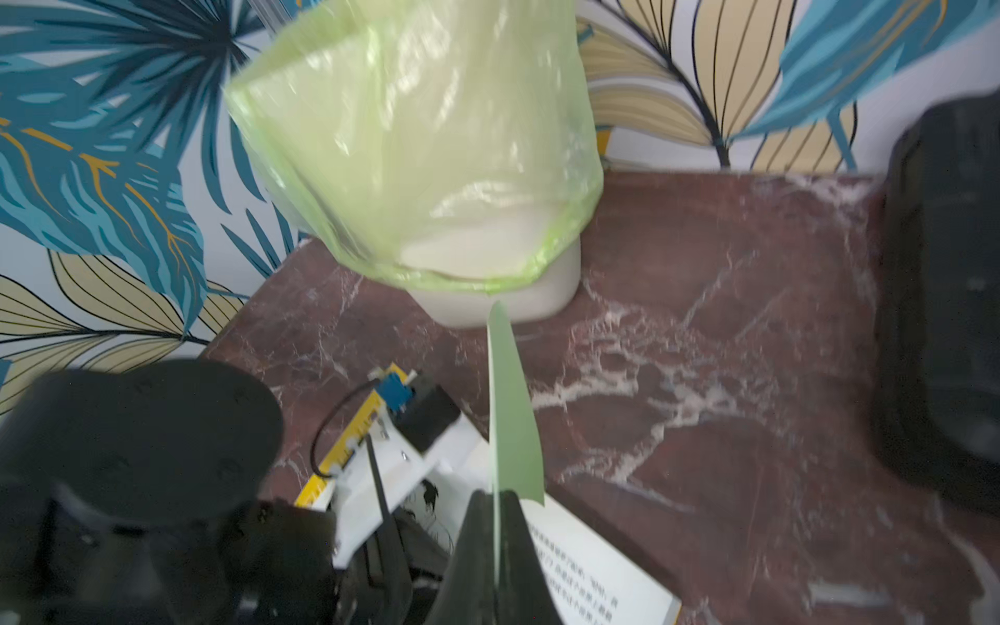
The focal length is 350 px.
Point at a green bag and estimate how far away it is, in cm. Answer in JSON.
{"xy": [411, 111], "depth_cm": 17.9}
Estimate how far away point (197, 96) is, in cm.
53.6
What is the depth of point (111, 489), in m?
0.097
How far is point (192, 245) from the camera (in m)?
0.569
